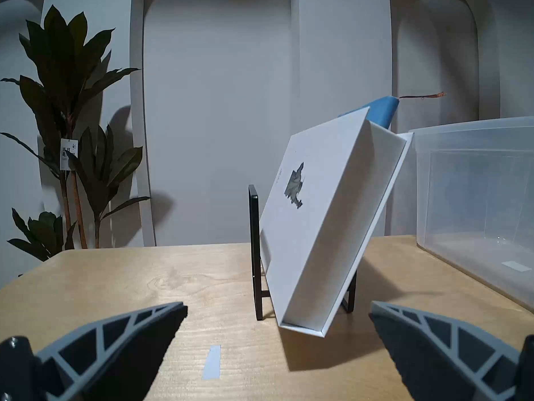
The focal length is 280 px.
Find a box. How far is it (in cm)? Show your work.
Location: (339, 168)
Edge pixels: (276, 317), (364, 108)
Apparent size = √((364 − 276)² + (317 − 108)²) = 227 px
Actual size ≈ 16.6 cm
Distance from the camera = focal length × actual size / apparent size = 280 × 16.6 / 227 = 20.5 cm
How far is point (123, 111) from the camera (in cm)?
118.2
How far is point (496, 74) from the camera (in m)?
1.48
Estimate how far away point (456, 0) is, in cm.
149.7
